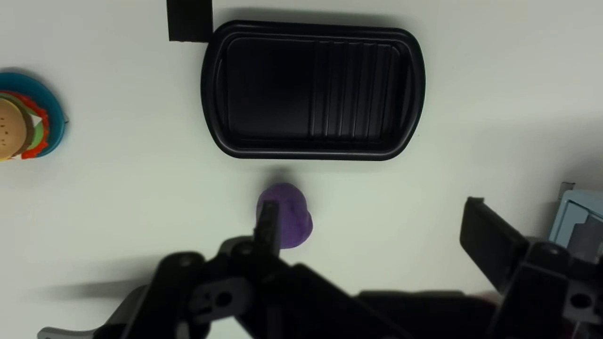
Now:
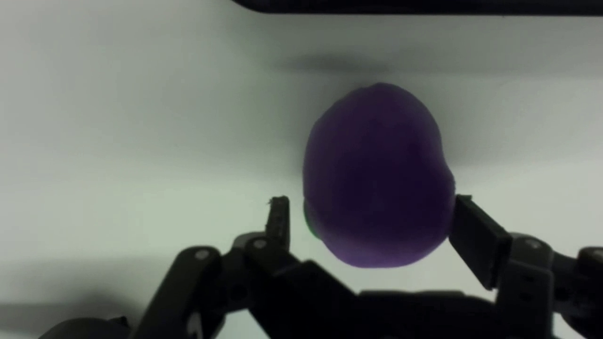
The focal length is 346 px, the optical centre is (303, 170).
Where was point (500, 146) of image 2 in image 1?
[333, 198]
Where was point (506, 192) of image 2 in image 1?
[338, 215]
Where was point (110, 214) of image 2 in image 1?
[165, 234]
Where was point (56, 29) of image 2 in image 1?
[146, 157]
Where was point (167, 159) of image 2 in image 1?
[195, 208]
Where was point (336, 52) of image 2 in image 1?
[267, 165]
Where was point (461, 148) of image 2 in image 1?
[319, 199]
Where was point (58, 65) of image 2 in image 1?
[145, 171]
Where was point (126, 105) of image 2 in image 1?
[176, 187]
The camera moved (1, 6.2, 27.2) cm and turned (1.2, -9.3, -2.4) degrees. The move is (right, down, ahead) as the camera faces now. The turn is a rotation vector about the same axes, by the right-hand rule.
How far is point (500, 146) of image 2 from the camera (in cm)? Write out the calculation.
Match in image 1: (333, 198)
Lens distortion: small
Corrected for the turn = (333, 198) rotated by (-1.2, 9.3, 2.4) degrees = (390, 209)
Shift in x = 390 - 500 = -110 px
Pixels from centre = 390 - 303 = 87 px
Depth = (focal length * move right - pixels from centre * move ahead) / shift = (346 * 1 - 87 * 27.2) / (-110) = (346 - 2366.4) / (-110) = -2020.4 / (-110) = 18.4 cm
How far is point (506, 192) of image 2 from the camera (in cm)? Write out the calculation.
Match in image 1: (338, 215)
Lens distortion: small
Corrected for the turn = (338, 215) rotated by (-1.2, 9.3, 2.4) degrees = (394, 227)
Shift in x = 394 - 506 = -112 px
Pixels from centre = 394 - 303 = 91 px
Depth = (focal length * move right - pixels from centre * move ahead) / shift = (346 * 1 - 91 * 27.2) / (-112) = (346 - 2475.2) / (-112) = -2129.2 / (-112) = 19.0 cm
